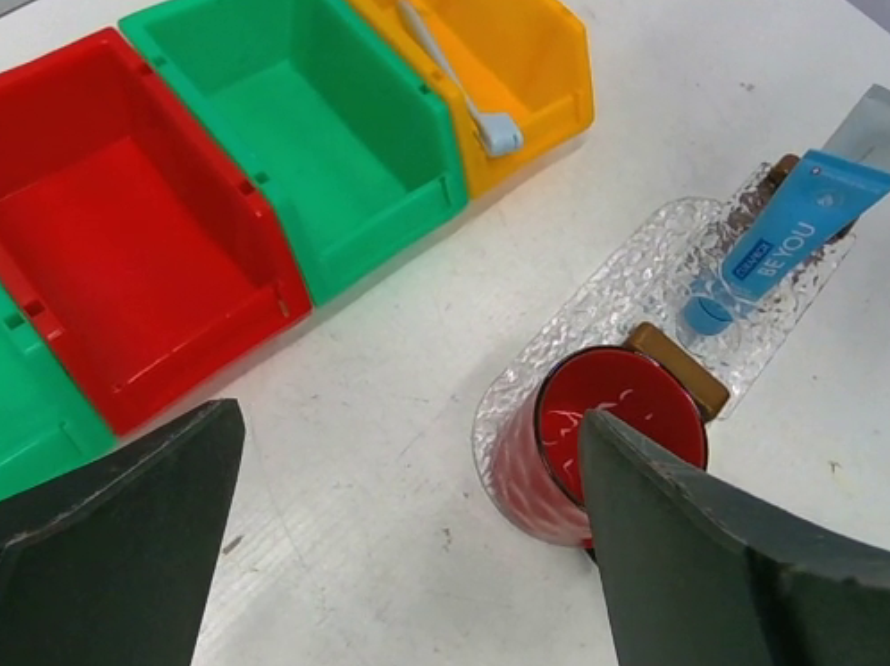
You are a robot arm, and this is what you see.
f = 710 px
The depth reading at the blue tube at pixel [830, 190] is 332mm.
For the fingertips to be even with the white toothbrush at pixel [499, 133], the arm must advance 278mm.
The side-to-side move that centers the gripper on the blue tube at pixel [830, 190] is 193mm to the right.
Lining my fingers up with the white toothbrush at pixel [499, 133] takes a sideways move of 42mm to the right.
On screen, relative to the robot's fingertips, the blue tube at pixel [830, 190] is higher.
